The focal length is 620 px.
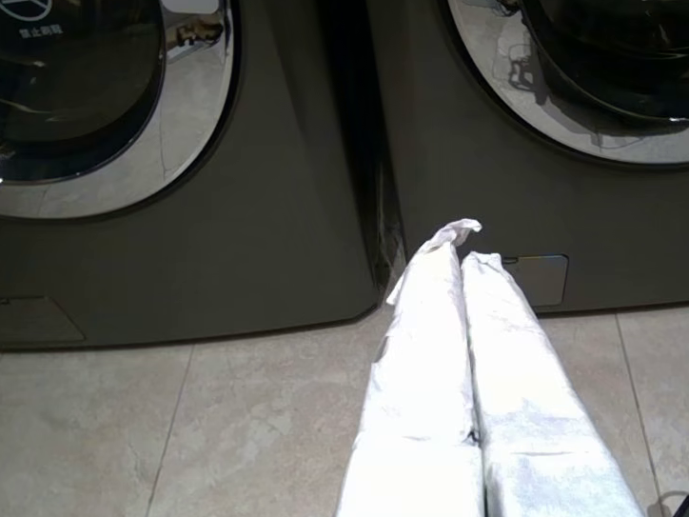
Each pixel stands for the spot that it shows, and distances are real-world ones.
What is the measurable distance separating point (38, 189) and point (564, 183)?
2.074ft

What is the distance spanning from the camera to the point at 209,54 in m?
0.643

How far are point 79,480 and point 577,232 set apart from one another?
0.789 metres

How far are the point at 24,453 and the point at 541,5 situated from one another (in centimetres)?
93.6

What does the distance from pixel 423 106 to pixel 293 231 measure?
25.2 centimetres

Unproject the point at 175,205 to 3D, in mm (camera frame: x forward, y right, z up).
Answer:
(798, -208, 65)

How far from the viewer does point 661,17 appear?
0.605m

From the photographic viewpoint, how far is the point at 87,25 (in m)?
0.632

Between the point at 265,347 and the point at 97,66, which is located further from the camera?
the point at 265,347

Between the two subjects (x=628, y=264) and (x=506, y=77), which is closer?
(x=506, y=77)

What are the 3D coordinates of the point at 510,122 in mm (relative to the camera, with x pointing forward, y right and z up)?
(696, 188, 153)

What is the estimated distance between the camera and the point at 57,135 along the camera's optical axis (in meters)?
0.734

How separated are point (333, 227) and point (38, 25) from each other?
394mm

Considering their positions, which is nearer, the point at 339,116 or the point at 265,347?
the point at 339,116

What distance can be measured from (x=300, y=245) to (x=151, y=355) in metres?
0.357

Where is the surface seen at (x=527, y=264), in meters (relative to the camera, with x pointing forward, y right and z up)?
(0.859, 0.260, -0.008)

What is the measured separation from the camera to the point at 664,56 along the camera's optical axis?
24.97 inches

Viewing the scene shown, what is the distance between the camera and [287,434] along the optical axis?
90.1 centimetres

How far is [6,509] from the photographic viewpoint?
0.902 m

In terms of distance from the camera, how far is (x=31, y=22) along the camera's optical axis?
0.634 m

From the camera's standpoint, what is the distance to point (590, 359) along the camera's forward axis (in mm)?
890
